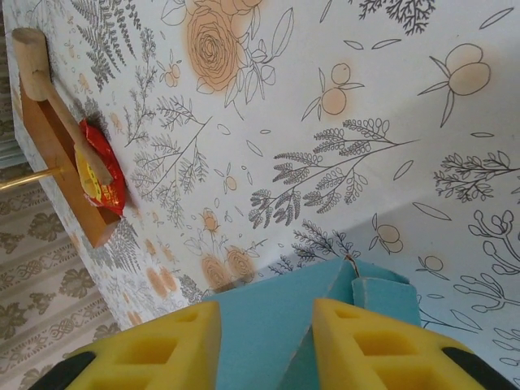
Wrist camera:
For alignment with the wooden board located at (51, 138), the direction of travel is left.
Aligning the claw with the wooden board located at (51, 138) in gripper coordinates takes 25 cm to the left and 3 cm down.
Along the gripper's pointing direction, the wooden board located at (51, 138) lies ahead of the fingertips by 31 cm.
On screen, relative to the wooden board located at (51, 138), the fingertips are lower.
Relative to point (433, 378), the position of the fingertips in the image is higher.
